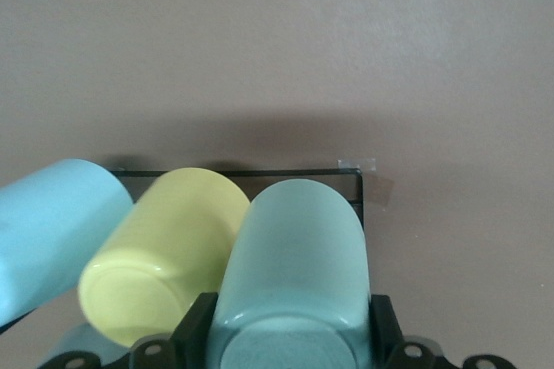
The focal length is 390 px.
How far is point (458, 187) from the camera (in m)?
0.315
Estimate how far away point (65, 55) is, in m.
0.302
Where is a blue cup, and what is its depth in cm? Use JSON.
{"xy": [45, 232], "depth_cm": 19.5}
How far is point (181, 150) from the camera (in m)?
0.317
